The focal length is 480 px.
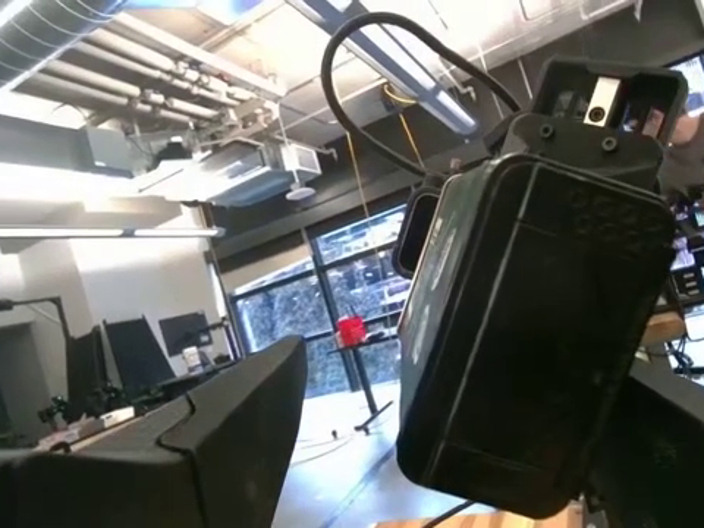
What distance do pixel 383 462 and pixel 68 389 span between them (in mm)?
2368

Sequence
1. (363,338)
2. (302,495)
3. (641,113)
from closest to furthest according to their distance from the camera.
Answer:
(641,113) < (302,495) < (363,338)

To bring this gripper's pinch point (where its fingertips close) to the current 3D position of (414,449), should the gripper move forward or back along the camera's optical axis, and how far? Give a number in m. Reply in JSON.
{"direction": "back", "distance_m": 0.032}

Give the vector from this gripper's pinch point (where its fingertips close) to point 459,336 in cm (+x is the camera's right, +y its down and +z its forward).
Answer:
(-0.4, -0.9, -3.6)

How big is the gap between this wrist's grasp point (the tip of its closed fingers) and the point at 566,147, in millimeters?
115

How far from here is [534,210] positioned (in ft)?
0.22

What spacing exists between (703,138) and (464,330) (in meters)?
1.95

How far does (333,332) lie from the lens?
207.35 inches

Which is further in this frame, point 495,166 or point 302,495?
point 302,495

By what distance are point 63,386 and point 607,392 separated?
455.8 cm

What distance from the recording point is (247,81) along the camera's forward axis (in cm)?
356.4

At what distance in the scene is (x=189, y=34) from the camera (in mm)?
3156

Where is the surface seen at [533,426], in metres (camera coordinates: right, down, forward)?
(0.028, 0.025, 0.069)

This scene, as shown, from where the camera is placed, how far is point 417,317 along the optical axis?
0.10 metres

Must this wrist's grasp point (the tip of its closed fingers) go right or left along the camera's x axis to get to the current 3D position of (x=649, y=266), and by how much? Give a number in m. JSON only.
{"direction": "right", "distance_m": 0.022}

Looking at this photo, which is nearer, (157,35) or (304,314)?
(157,35)

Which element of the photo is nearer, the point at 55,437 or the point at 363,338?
the point at 55,437

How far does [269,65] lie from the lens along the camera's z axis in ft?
12.13

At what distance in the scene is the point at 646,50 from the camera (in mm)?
3814

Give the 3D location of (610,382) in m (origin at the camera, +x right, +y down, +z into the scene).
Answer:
(0.039, 0.018, 0.067)

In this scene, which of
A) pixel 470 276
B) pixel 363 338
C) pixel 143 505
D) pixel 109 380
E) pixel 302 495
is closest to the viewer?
pixel 143 505

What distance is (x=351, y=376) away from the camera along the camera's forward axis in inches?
205.04

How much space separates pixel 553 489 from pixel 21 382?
14.849 ft

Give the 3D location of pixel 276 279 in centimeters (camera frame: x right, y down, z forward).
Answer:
(-84.4, 17.8, 552.5)

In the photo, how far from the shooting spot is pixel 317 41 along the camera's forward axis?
138.72 inches

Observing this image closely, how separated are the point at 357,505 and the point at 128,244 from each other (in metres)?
3.50

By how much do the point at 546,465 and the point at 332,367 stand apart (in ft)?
17.59
